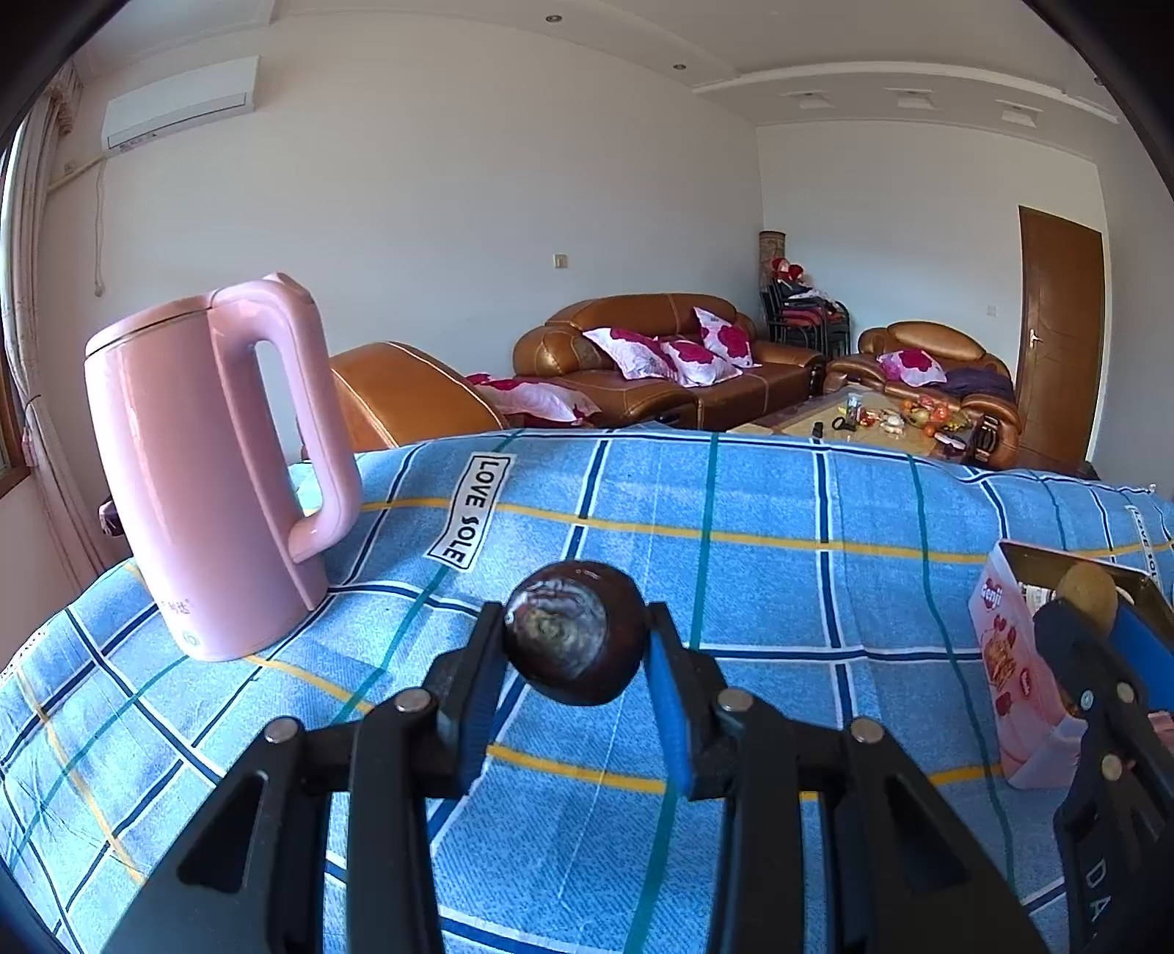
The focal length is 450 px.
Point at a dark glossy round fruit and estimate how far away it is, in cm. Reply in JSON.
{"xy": [574, 641], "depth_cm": 10.1}
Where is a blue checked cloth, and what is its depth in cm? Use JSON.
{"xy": [770, 586], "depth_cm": 24.2}
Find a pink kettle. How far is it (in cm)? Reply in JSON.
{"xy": [199, 477], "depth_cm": 18.4}
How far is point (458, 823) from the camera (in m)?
0.133
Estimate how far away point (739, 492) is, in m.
0.279
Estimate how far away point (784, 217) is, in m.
3.335
